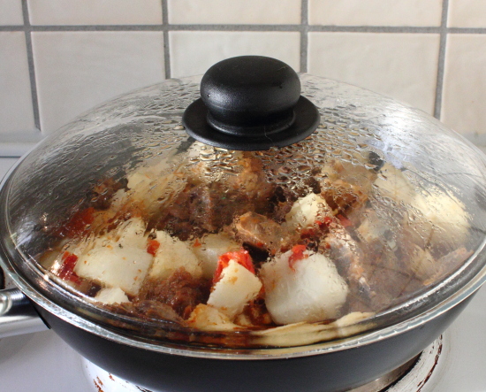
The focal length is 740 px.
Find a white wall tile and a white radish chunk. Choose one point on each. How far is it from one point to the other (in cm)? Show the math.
White wall tile: pixel (92, 69), depth ≈ 62.9 cm
White radish chunk: pixel (302, 288), depth ≈ 36.1 cm
Difference across the image ≈ 21.8 cm
Depth difference = 62.9 − 36.1 = 26.8 cm
Total distance = √(difference across the image² + depth difference²) = √(21.8² + 26.8²) = 34.5 cm
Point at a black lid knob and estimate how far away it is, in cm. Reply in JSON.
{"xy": [251, 105], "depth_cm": 37.8}
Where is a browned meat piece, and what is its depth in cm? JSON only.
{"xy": [347, 261], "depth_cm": 36.1}
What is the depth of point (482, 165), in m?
0.432
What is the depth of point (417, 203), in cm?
38.6
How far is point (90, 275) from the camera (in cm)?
36.9
